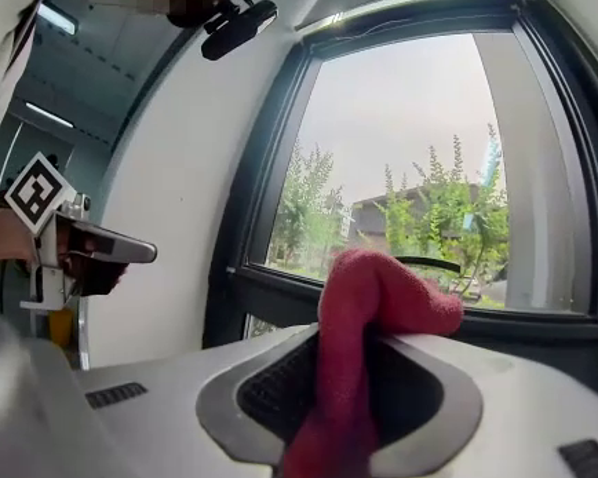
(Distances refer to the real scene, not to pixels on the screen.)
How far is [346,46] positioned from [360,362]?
817 mm

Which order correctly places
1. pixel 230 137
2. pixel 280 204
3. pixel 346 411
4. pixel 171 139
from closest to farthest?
pixel 346 411, pixel 171 139, pixel 230 137, pixel 280 204

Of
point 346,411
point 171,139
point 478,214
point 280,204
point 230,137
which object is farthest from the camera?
point 280,204

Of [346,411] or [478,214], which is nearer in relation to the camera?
[346,411]

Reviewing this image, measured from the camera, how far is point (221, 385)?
49 millimetres

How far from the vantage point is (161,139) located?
34.9 cm

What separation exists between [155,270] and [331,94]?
0.647 metres

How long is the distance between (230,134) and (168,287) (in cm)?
36.1

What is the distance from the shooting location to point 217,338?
48.6 cm

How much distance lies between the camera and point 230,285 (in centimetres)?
49.2

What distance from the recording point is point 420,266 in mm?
288

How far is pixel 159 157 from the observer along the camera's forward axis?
13.88 inches

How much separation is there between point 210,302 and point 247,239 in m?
0.169

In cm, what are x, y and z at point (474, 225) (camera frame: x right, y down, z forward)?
(33.1, -2.4, 30.7)

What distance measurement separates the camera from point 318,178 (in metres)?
0.519

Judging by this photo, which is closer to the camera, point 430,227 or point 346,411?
point 346,411

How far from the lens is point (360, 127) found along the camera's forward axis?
0.476 metres

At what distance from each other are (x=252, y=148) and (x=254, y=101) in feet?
0.441

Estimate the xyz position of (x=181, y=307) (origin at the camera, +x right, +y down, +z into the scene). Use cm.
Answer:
(-25.0, 14.3, 41.6)

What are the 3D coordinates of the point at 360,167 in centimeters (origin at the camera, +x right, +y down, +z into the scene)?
(14.1, -17.1, 45.9)

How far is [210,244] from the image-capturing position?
0.462 meters
